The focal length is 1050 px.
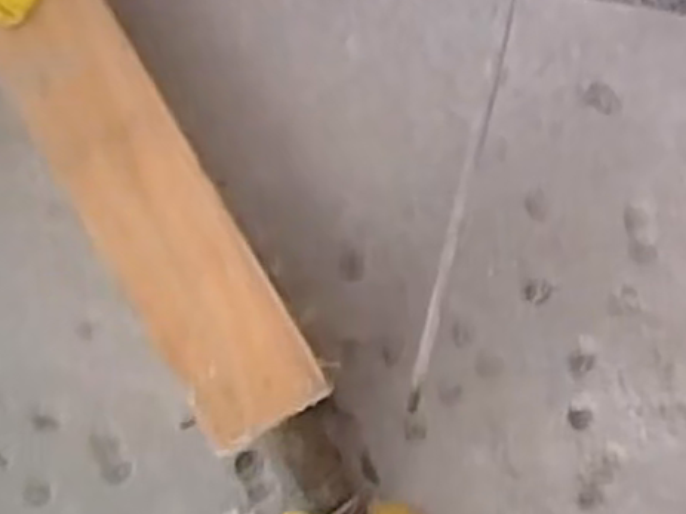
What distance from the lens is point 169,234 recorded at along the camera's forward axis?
48.9 centimetres

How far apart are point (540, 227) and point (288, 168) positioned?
133 mm

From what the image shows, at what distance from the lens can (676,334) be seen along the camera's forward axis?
52.8 centimetres

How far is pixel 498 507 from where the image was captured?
1.704ft

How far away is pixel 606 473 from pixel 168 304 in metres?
0.232

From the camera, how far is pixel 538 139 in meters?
0.545

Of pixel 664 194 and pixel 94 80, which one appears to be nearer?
pixel 94 80

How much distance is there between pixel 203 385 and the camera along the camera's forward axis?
479mm

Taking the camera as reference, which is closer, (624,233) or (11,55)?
(11,55)

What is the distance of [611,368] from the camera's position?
52.6 centimetres

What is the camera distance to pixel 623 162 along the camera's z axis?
541 mm

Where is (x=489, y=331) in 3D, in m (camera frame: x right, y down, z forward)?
(0.074, 0.038, 0.529)

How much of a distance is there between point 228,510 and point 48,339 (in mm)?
120

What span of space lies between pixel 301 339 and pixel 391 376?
2.37 inches

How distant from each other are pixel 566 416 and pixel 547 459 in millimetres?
23

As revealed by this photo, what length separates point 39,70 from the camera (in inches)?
18.98

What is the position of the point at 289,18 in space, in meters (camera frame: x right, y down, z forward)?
(-0.027, -0.123, 0.542)

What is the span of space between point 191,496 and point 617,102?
293 millimetres

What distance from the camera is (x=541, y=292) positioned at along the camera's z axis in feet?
1.748

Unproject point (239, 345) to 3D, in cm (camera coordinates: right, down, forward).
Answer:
(-4.7, 4.0, 48.4)
